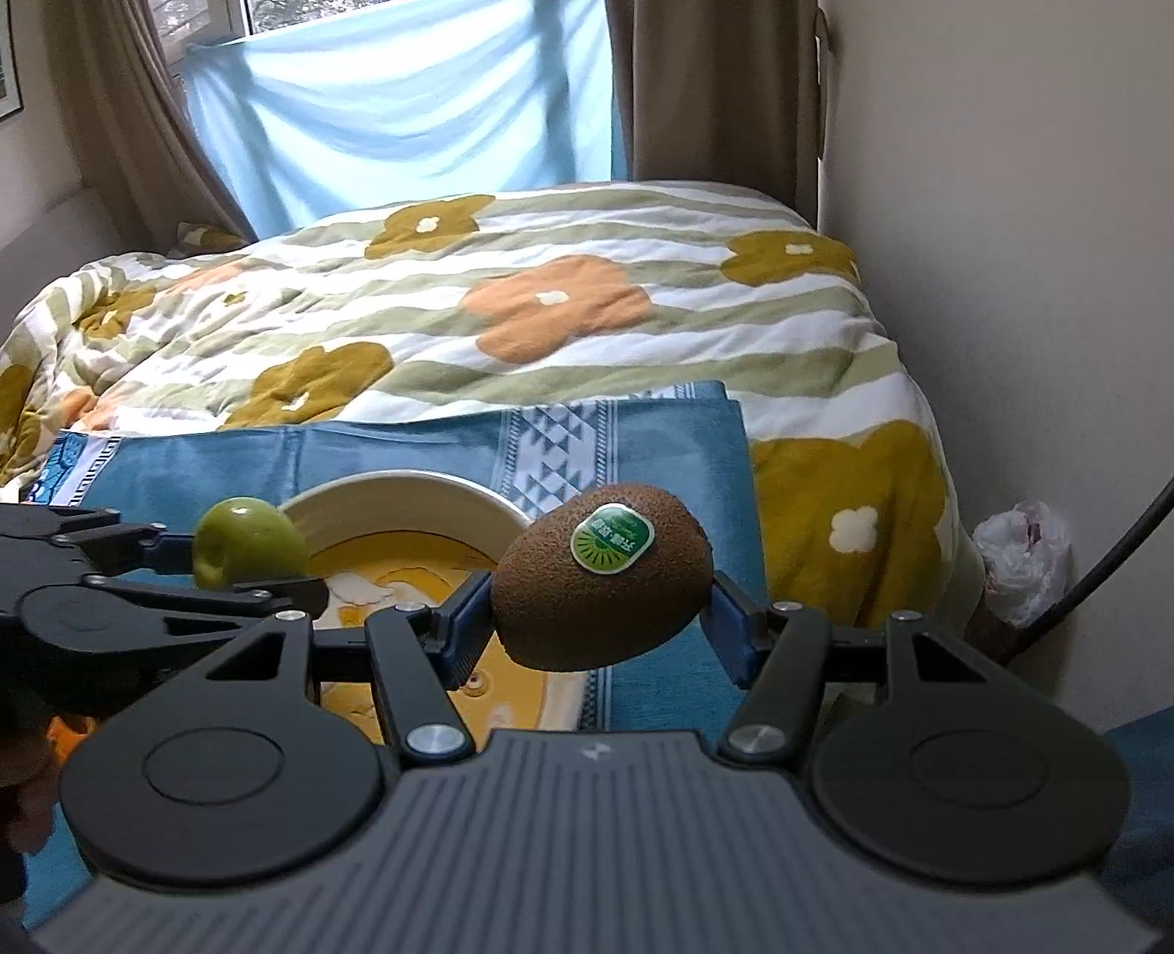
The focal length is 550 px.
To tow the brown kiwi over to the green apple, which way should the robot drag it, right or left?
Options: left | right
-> left
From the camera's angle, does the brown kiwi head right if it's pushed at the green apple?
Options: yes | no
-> no
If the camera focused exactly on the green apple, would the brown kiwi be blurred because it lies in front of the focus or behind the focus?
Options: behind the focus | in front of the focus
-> in front of the focus
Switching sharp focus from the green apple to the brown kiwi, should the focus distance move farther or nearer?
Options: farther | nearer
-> nearer
